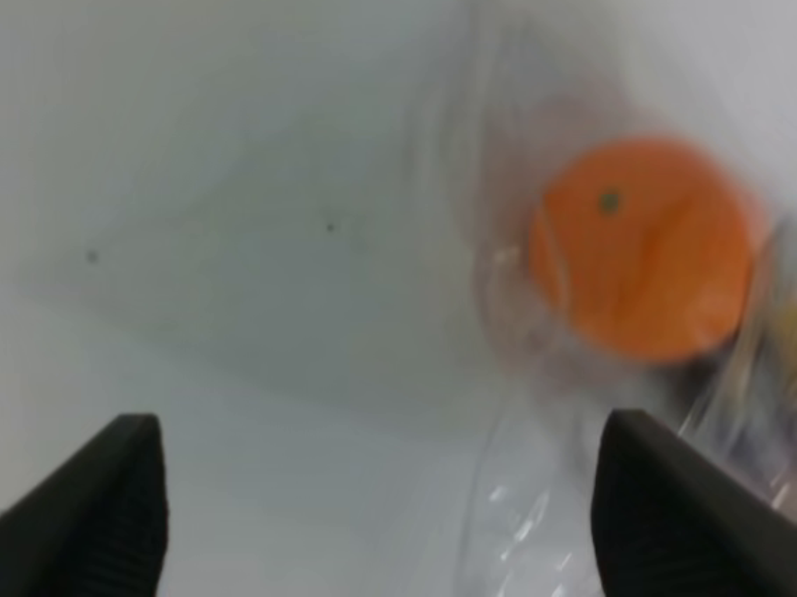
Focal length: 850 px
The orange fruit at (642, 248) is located 13 centimeters from the end effector's fingertips.
